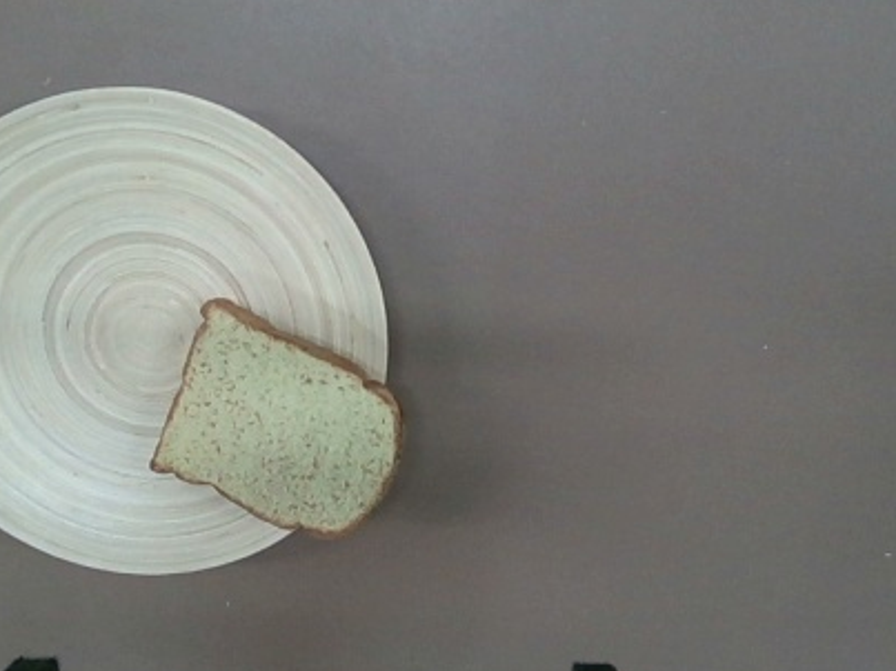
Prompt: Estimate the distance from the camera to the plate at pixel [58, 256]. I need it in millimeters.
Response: Approximately 521 millimeters.

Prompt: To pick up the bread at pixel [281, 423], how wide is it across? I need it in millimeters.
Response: Around 139 millimeters across.

